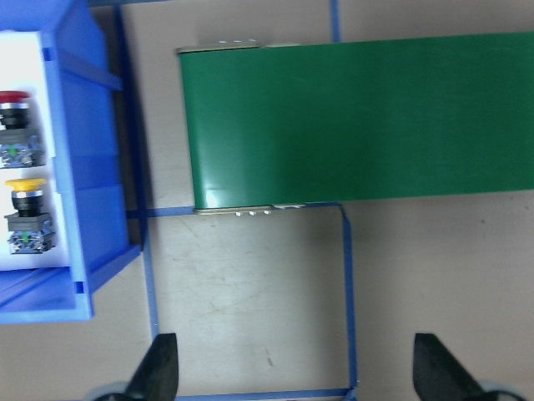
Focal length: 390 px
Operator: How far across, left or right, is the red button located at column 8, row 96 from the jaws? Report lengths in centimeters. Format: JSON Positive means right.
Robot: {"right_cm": -27.2}
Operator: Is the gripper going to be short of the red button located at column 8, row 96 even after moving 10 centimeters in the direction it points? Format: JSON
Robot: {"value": true}
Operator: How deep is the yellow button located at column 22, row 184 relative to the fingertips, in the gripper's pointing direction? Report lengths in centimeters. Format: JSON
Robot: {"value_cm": 24.1}
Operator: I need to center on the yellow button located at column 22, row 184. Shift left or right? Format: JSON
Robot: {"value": "left"}
